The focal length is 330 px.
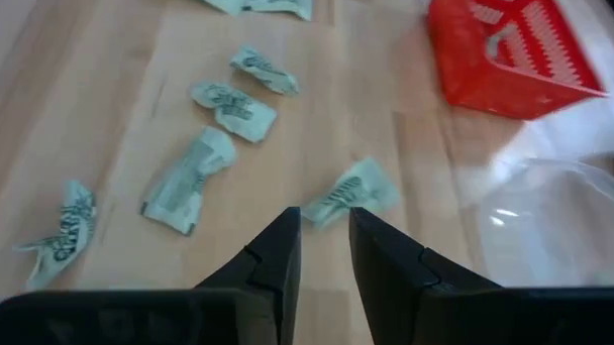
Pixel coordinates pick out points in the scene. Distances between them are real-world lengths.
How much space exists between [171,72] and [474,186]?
0.23 m

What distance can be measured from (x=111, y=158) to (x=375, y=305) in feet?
0.52

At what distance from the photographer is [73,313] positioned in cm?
3.6

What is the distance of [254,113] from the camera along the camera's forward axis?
0.691ft

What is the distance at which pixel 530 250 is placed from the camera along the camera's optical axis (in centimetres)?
23.4

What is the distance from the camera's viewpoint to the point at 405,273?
0.215 feet

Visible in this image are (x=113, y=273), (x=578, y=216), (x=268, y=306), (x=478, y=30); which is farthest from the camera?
(x=578, y=216)

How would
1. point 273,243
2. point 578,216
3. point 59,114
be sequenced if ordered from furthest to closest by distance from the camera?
1. point 578,216
2. point 59,114
3. point 273,243

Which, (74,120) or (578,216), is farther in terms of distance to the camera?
(578,216)

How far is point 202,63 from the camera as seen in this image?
22.3cm

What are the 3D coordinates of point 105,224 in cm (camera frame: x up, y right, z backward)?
(-2.6, -9.9, -16.0)

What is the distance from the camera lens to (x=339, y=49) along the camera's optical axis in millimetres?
271

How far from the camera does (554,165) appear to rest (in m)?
0.29

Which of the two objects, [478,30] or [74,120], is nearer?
[74,120]

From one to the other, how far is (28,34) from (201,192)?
0.480 ft

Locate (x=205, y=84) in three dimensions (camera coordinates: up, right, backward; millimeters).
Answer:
(57, -66, -212)

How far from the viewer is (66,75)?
0.621 ft

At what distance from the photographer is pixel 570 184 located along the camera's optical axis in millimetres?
280

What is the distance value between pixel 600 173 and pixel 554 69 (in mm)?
103

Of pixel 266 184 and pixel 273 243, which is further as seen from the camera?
pixel 266 184

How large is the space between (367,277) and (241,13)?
0.24m

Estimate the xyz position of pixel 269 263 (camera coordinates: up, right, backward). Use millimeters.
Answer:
(-19, -8, -68)

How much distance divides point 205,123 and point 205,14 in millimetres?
99
